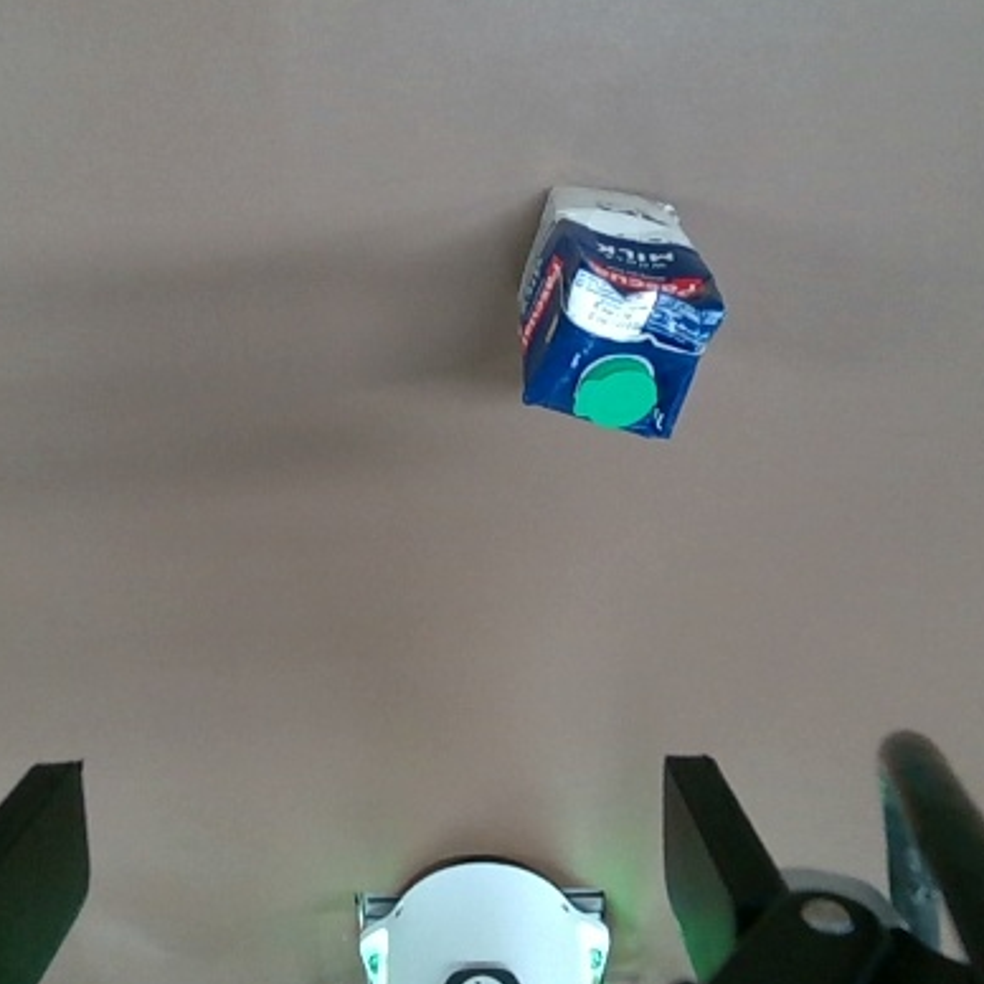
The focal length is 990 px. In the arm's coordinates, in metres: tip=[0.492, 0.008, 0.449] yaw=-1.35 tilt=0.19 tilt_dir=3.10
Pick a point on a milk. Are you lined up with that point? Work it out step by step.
Milk: at (620, 328)
Spot straight below the gripper: (450, 292)
Gap right in the picture ~ 0.073 m
Gap up in the picture ~ 0.021 m, after correcting for the viewing angle (in raw pixels, the point is below the landing spot)
Picture right, in the arm's axes = (cos(yaw), sin(yaw)) = (cos(-1.35), sin(-1.35)) = (0.219, -0.976)
Picture up, in the arm's axes = (-sin(yaw), cos(yaw)) = (0.976, 0.219)
Move = gap right * picture right + gap up * picture up = 0.073 * (0.219, -0.976) + 0.021 * (0.976, 0.219) = (0.036, -0.067) m
New position = tip + move = (0.492, 0.008) + (0.036, -0.067) = (0.528, -0.059) m
Length of the move = sqrt(0.036**2 + (-0.067)**2) = 0.076 m
Lined up (within 0.02 m)? 0.076 >= 0.02, so no
